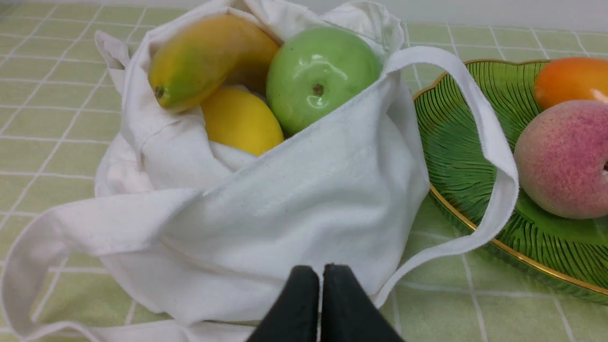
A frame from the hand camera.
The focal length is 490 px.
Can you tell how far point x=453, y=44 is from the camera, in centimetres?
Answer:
51.0 centimetres
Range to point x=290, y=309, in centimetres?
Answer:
9.2 centimetres
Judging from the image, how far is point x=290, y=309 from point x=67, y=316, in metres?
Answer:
0.211 metres
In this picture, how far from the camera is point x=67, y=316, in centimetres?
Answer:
25.7 centimetres
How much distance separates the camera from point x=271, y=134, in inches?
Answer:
11.4 inches
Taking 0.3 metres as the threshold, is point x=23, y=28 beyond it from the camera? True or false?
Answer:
true
